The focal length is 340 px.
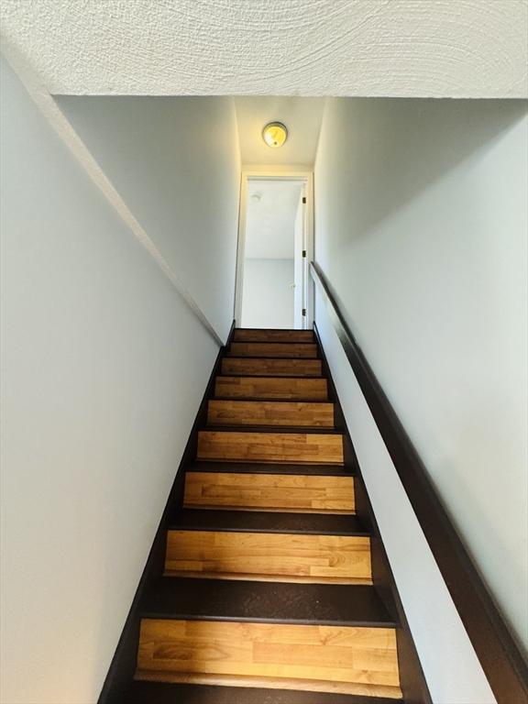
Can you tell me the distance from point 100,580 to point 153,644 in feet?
1.46

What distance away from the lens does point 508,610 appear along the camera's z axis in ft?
2.06

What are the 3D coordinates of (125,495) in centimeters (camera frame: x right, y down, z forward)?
(-44, 45, 105)

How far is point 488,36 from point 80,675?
1534 mm

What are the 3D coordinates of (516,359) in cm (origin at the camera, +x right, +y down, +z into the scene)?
(48, 1, 63)

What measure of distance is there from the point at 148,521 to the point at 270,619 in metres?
0.55

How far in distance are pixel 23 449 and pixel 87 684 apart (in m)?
0.72

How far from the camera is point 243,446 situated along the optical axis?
1931 millimetres

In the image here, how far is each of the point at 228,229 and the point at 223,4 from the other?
286 cm

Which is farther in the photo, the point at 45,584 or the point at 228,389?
the point at 228,389

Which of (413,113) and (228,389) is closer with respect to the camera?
(413,113)

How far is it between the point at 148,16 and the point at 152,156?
0.79m

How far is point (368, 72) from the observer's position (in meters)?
0.54

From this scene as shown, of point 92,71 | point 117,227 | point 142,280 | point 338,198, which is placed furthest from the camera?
point 338,198

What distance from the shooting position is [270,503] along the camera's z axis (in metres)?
1.65

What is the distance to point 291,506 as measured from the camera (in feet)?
5.36

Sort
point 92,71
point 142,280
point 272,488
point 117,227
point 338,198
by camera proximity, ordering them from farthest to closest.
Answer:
1. point 338,198
2. point 272,488
3. point 142,280
4. point 117,227
5. point 92,71

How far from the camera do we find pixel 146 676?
3.61 feet

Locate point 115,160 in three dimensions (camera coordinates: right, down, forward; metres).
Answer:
(-0.40, -0.51, 0.90)

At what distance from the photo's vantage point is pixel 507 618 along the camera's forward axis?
24.7 inches

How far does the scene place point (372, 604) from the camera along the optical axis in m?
1.22

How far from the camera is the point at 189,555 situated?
1417mm

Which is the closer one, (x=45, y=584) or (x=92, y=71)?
(x=92, y=71)
